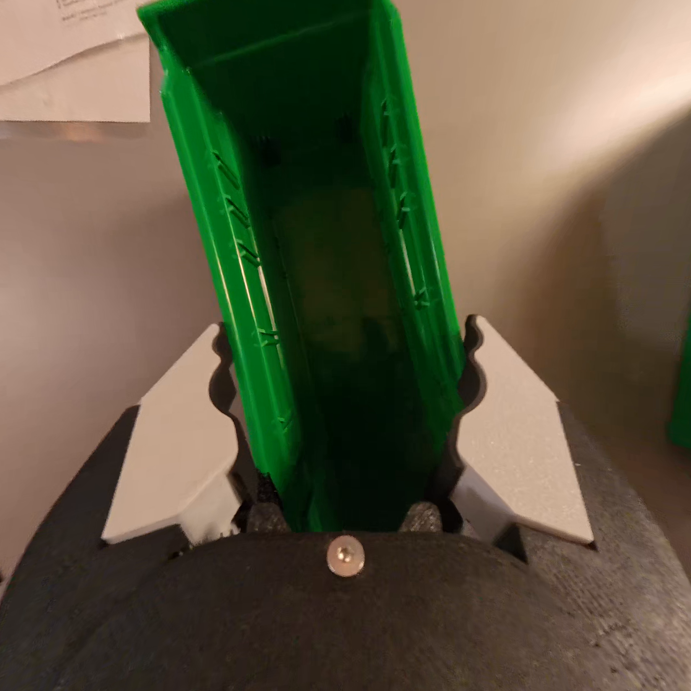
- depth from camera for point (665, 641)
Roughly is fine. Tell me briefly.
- It's roughly 4 centimeters from the lens.
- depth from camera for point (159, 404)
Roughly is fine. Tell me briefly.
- It's roughly 9 centimeters from the lens.
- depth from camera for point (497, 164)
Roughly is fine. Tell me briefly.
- It's roughly 22 centimeters from the lens.
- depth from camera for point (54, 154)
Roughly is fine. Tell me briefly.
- It's roughly 23 centimeters from the lens.
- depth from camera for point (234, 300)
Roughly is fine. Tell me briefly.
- It's roughly 13 centimeters from the lens.
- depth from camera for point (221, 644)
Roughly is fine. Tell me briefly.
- It's roughly 4 centimeters from the lens.
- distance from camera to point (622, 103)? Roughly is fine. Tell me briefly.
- It's roughly 22 centimeters from the lens.
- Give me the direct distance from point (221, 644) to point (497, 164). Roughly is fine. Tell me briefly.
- Around 28 centimeters.
